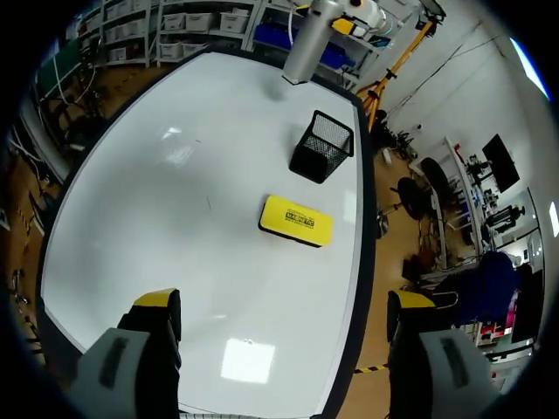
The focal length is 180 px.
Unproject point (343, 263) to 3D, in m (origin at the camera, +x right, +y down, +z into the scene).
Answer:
(0.103, 0.086, 0.300)

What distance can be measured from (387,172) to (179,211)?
2.131 metres

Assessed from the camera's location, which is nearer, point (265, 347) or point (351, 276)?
point (265, 347)

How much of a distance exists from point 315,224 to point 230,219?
129mm

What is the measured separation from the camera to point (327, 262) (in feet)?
0.953

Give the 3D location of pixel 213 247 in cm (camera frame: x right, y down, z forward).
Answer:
(-9.9, 4.7, 24.2)

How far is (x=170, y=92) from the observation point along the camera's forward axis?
0.315 metres

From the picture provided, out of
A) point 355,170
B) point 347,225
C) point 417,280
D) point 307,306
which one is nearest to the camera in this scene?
point 307,306

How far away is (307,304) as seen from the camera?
0.834 feet

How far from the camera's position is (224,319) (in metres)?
0.210

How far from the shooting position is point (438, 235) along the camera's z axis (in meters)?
1.815

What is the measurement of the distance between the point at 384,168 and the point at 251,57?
185.5 centimetres

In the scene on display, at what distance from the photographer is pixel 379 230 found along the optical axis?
138.0cm

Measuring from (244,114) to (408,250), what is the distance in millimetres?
1846

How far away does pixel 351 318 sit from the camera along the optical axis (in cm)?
26.9

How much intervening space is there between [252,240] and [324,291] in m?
0.139

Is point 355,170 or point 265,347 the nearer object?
point 265,347

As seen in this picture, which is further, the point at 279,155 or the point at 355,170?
the point at 355,170

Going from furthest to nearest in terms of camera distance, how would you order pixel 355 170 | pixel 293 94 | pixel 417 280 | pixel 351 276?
pixel 417 280
pixel 293 94
pixel 355 170
pixel 351 276

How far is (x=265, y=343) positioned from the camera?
0.213 metres

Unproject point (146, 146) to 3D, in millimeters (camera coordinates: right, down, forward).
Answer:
(-256, -126, 255)

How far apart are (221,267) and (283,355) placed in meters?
0.161

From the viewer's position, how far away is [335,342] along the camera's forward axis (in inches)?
9.55
